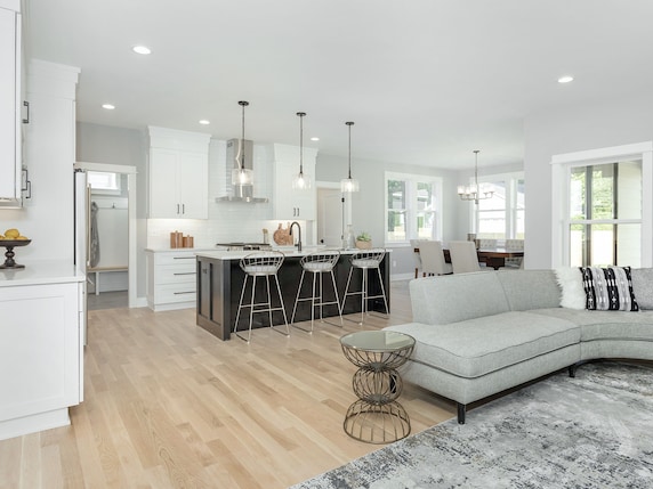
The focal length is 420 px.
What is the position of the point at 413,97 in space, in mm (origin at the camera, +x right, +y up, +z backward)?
(1010, 1701, -4823)

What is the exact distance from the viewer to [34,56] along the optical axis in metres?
3.73

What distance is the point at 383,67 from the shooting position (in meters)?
3.96

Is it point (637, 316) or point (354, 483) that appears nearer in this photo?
point (354, 483)

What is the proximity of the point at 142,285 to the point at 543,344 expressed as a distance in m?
5.58

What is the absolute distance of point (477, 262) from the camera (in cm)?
709

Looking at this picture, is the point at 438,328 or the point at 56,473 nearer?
the point at 56,473

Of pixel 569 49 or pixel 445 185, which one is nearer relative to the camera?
pixel 569 49

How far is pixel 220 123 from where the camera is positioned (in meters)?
5.91

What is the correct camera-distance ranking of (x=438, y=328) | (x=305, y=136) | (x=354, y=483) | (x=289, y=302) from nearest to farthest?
(x=354, y=483) → (x=438, y=328) → (x=289, y=302) → (x=305, y=136)

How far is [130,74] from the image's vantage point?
13.5 feet

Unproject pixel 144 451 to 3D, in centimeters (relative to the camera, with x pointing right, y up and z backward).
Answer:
(-95, -108, -218)

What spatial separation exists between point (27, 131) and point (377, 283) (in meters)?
4.34

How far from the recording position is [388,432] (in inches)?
93.4

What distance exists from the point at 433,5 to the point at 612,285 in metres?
2.82

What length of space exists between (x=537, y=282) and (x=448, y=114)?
2687 mm

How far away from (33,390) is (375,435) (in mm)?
1962

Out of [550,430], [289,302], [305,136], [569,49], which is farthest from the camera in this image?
[305,136]

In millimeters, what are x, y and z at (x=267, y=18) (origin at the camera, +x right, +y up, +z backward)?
(-428, 1648, -3050)

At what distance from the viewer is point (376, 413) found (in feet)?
8.56

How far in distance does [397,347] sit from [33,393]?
2.11m

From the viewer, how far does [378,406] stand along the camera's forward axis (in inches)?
106

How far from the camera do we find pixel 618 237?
494 cm
